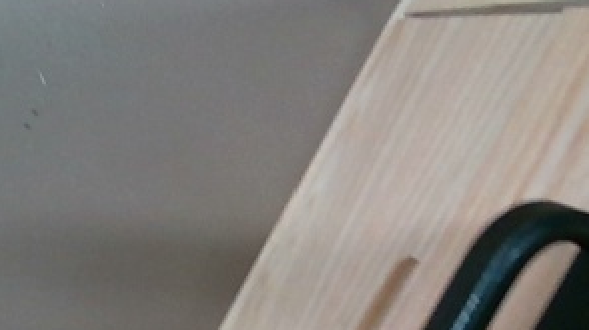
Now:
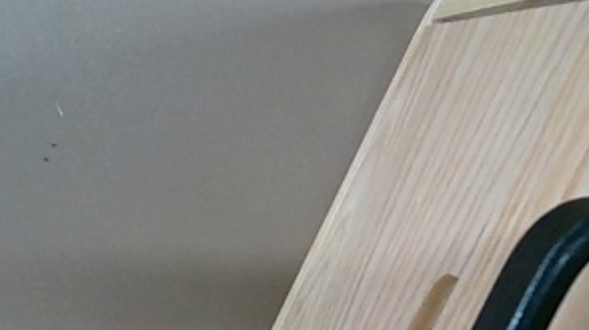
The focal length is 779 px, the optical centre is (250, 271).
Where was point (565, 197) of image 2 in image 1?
[519, 194]
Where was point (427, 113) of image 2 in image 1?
[395, 103]
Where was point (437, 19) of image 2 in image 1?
[409, 13]
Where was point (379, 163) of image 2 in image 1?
[347, 146]
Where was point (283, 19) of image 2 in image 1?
[262, 2]
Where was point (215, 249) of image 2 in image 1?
[186, 220]
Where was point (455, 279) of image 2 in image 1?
[416, 261]
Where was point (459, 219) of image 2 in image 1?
[422, 206]
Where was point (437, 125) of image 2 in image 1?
[404, 115]
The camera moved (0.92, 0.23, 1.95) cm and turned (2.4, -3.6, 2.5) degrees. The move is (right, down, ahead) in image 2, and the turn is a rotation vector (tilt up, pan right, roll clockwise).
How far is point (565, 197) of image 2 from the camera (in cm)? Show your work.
In image 1: (519, 194)
Lens distortion: small
Corrected for the turn = (519, 194) rotated by (-2.4, 3.6, -2.5) degrees = (571, 212)
Parallax in y = 212 - 197 = 15 px
Pixels from centre = 212 - 271 = -59 px
Depth = (focal length * move down - pixels from centre * move ahead) / parallax = (779 * 0.23 - (-59) * 1.95) / 15 = (179.17 - (-115.05)) / 15 = 294.22 / 15 = 19.6 cm
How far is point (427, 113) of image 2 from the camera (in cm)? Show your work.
In image 1: (395, 103)
Lens distortion: small
Corrected for the turn = (395, 103) rotated by (-2.4, 3.6, -2.5) degrees = (438, 128)
Parallax in y = 128 - 113 = 15 px
Pixels from centre = 128 - 271 = -143 px
Depth = (focal length * move down - pixels from centre * move ahead) / parallax = (779 * 0.23 - (-143) * 1.95) / 15 = (179.17 - (-278.85)) / 15 = 458.02 / 15 = 30.5 cm
